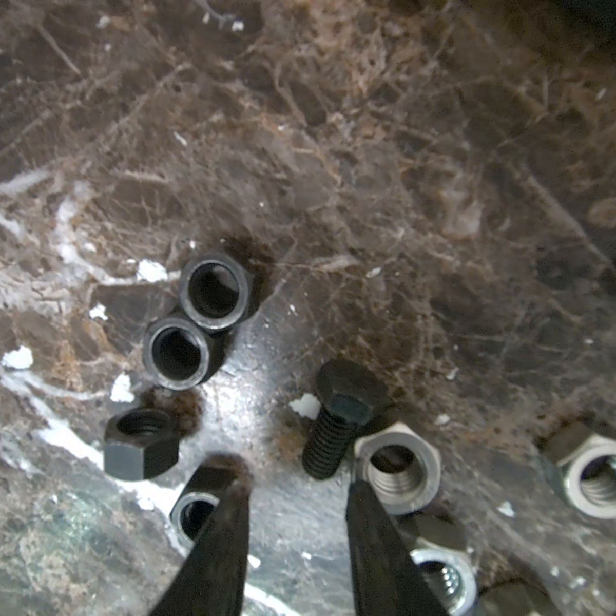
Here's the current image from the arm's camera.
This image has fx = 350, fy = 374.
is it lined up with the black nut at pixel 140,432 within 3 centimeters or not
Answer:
Nope.
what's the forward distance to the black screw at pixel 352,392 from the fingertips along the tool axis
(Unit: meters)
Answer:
Looks like 0.008 meters.
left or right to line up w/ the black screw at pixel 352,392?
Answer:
Right.
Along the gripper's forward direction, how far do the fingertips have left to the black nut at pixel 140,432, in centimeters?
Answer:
1.3 centimeters or so.
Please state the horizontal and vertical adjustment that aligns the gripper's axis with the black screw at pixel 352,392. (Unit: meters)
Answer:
The gripper should go 0.014 meters to the right and 0.029 meters up.
